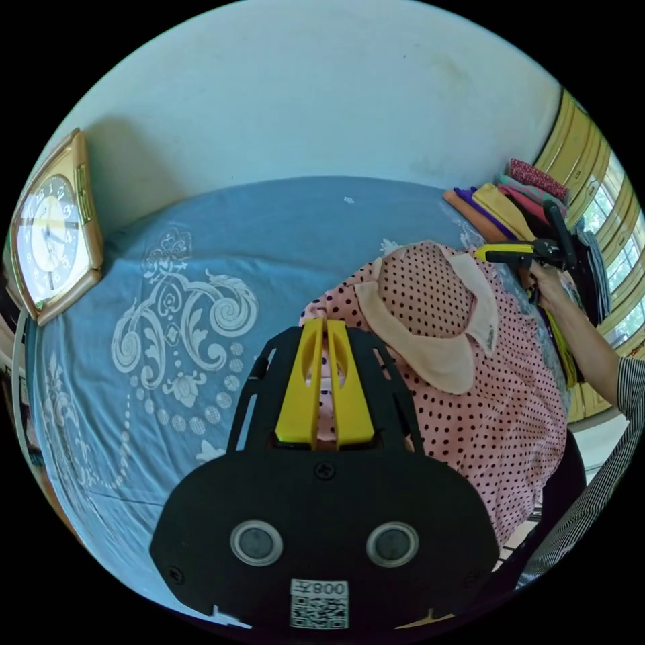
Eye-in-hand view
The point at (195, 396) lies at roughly 250 millimeters from the camera.
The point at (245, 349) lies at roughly 295 millimeters from the camera.
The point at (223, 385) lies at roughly 266 millimeters from the camera.
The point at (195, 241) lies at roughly 367 millimeters from the camera.
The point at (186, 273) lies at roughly 331 millimeters from the camera.
